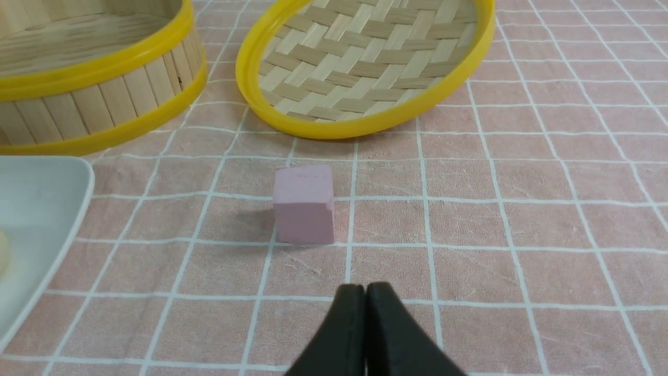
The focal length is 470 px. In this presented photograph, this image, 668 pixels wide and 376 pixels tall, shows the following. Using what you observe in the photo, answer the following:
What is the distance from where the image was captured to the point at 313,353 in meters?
0.083

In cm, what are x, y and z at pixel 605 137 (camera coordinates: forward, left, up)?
(35.5, -19.5, 4.4)

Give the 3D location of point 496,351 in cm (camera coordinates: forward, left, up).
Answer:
(23.2, -7.4, -7.5)

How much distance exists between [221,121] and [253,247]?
0.472ft

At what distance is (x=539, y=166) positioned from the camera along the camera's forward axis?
0.333 m

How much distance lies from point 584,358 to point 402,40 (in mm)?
290

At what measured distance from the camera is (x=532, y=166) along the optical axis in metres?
0.333

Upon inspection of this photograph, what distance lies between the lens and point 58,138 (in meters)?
0.353

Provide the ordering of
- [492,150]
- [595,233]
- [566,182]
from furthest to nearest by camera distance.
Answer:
1. [492,150]
2. [566,182]
3. [595,233]

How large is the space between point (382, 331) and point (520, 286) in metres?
0.192

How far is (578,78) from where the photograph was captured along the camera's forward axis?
0.420m

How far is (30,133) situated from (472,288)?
12.83 inches

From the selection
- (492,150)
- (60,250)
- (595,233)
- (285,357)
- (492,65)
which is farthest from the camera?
(492,65)

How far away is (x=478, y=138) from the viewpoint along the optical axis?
0.360 metres

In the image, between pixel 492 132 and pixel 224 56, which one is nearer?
pixel 492 132

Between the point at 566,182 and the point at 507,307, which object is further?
the point at 566,182

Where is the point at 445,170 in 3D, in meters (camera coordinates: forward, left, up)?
(0.332, -0.071, 0.018)

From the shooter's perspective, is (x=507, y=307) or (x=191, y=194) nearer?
(x=507, y=307)

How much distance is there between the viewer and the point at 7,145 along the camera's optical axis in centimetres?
35.3

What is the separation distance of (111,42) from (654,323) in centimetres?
48.3

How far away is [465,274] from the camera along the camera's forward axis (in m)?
0.266

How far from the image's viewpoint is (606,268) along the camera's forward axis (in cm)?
26.6

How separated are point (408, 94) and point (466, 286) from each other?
0.160 m
